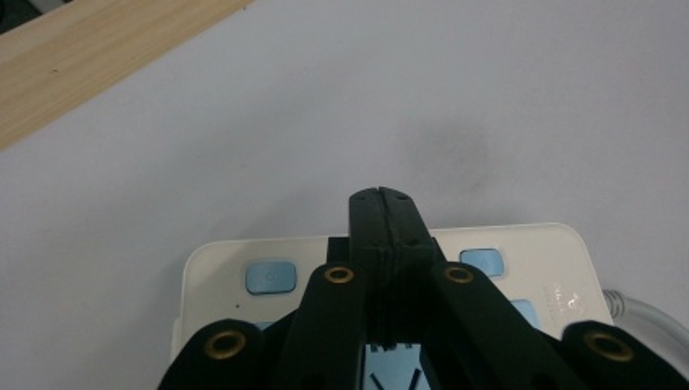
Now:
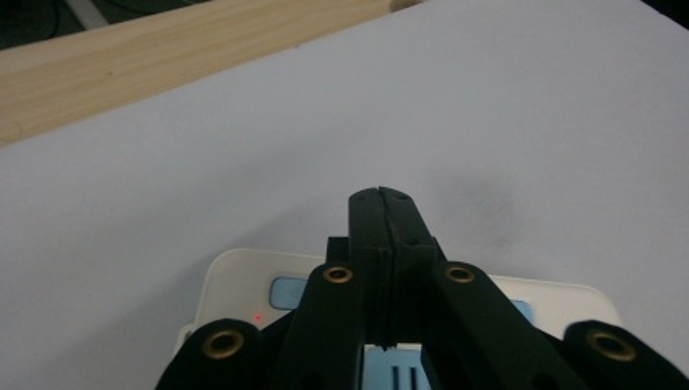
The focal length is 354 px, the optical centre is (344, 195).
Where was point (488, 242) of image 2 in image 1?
[462, 189]
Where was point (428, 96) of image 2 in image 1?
[390, 43]
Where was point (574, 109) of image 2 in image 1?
[546, 31]
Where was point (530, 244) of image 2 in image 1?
[504, 184]
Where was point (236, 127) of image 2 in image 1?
[194, 112]
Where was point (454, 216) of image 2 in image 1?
[426, 168]
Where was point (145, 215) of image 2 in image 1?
[121, 218]
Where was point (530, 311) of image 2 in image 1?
[501, 260]
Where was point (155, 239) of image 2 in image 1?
[135, 240]
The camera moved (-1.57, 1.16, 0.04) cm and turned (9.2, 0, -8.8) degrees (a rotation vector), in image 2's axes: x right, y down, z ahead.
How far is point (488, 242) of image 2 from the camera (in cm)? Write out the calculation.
In image 1: (462, 189)
Lens distortion: small
Without the rotation = (462, 189) rotated by (-9.2, 0, 8.8) degrees = (459, 264)
Parallax in x = 459 - 488 = -29 px
Pixels from centre = 459 - 344 = 115 px
Depth = (focal length × move right - pixels from centre × move ahead) / parallax = (354 × (-1.57) - 115 × 0.04) / (-29) = (-555.78 - 4.6) / (-29) = -560.38 / (-29) = 19.3 cm
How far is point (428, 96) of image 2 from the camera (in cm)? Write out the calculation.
In image 1: (390, 43)
Lens distortion: small
Without the rotation = (390, 43) rotated by (-9.2, 0, 8.8) degrees = (405, 114)
Parallax in x = 405 - 428 = -23 px
Pixels from centre = 405 - 344 = 61 px
Depth = (focal length × move right - pixels from centre × move ahead) / parallax = (354 × (-1.57) - 61 × 0.04) / (-23) = (-555.78 - 2.44) / (-23) = -558.22 / (-23) = 24.3 cm
